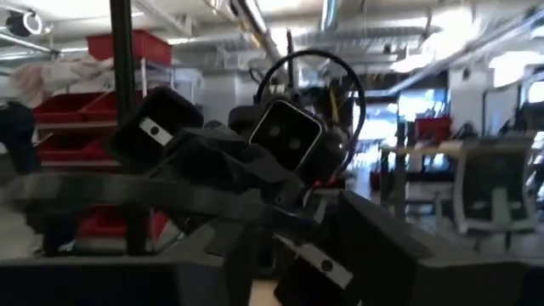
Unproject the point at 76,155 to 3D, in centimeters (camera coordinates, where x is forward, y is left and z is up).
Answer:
(231.3, 169.4, -1.4)

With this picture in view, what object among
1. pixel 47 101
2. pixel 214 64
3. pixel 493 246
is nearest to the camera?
pixel 493 246

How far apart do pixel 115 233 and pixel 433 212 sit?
259.1 centimetres

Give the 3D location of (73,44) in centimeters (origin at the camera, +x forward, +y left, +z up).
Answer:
(429.9, 321.0, 173.4)

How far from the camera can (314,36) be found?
14.098 feet

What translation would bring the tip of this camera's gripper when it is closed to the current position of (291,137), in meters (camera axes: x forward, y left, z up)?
(0.095, -0.002, 0.031)

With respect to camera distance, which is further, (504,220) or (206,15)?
(206,15)

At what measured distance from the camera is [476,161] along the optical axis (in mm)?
1844

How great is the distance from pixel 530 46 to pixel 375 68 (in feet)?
7.374

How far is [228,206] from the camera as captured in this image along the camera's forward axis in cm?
8.6

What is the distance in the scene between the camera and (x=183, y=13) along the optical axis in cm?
394.9

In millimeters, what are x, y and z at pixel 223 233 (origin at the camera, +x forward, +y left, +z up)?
(68, 13, -20)

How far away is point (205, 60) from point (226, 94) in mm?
685

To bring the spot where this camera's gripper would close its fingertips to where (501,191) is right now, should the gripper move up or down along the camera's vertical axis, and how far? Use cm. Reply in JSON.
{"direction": "down", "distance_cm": 23.6}

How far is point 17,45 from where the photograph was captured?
4.151m

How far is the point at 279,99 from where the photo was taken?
207mm

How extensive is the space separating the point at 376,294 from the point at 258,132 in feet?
0.481

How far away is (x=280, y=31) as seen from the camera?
4.242 m

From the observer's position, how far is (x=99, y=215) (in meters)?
2.250

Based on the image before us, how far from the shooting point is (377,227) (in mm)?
72

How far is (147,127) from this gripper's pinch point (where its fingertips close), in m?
0.144

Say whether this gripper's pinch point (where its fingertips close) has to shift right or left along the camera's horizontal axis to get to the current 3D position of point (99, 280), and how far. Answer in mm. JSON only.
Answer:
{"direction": "left", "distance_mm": 32}

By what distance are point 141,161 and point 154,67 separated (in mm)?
2386

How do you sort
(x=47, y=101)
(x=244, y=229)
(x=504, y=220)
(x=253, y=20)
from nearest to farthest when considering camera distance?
1. (x=244, y=229)
2. (x=504, y=220)
3. (x=47, y=101)
4. (x=253, y=20)

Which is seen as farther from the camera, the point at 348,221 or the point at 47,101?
the point at 47,101

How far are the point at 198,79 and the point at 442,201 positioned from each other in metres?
4.146
